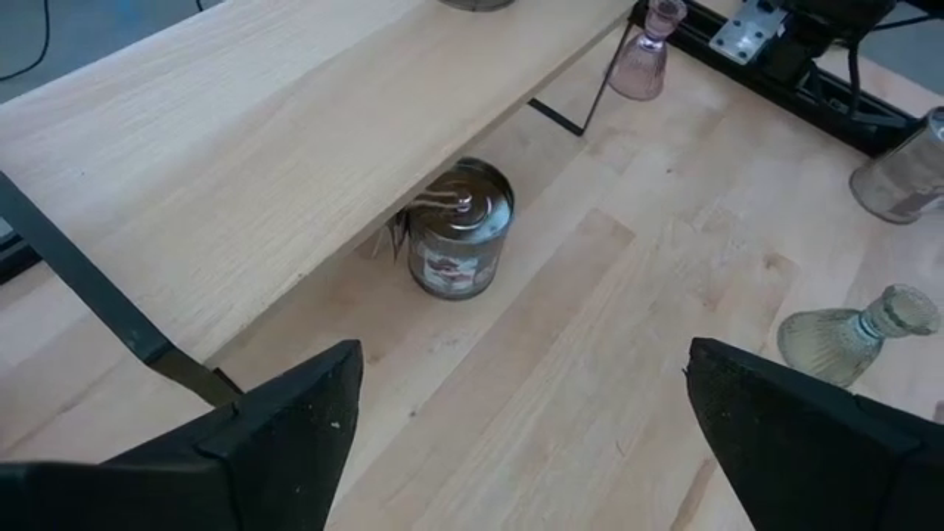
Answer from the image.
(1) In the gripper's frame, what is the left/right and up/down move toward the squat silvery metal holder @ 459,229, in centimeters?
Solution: The in-plane displacement from the gripper axis to the squat silvery metal holder @ 459,229 amounts to 2.2 cm to the left and 2.9 cm down.
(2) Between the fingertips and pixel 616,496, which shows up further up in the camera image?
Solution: The fingertips are further up in the camera image.
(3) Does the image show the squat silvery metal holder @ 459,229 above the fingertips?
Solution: Yes.
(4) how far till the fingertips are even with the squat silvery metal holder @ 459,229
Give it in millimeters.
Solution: Something like 220 mm.
